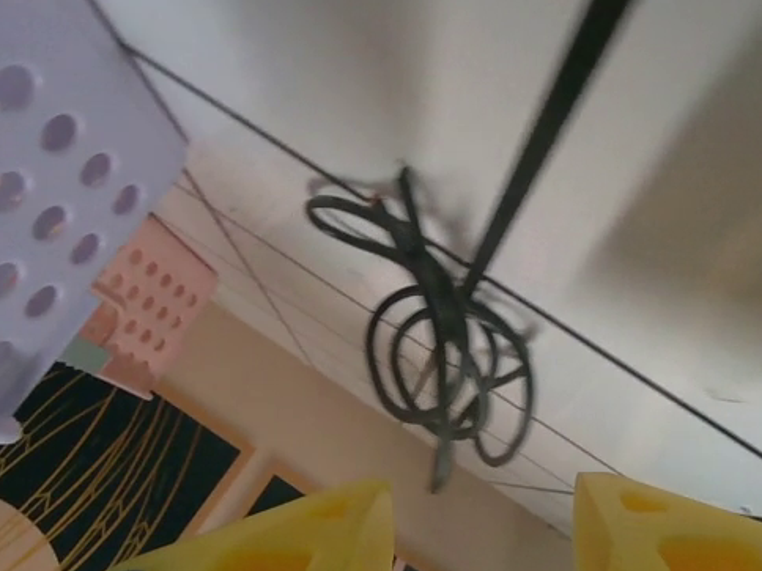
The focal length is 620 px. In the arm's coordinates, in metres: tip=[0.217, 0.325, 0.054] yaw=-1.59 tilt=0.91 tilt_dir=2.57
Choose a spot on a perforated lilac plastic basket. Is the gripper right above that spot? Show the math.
Perforated lilac plastic basket: at (76, 151)
Spot straight below the gripper: (609, 299)
Offset right in the image ≈ -0.111 m
Offset up in the image ≈ -0.011 m (as if seen from straight overhead; perspective puts the point's pixel above the landing spot)
Image right, in the arm's axes = (cos(yaw), sin(yaw)) = (cos(-1.59), sin(-1.59)) = (-0.019, -1.000)
Image up, in the arm's axes = (-sin(yaw), cos(yaw)) = (1.000, -0.019)
Move = offset right × image right + offset up × image up = -0.111 × (-0.019, -1.000) + (-0.011) × (1.000, -0.019) = (-0.009, 0.111) m
New position = tip + move = (0.217, 0.325) + (-0.009, 0.111) = (0.208, 0.436) m
Length of the move = √((-0.009)² + 0.111²) = 0.111 m
Lined up (within 0.02 m)? 0.111 ≥ 0.02, so no
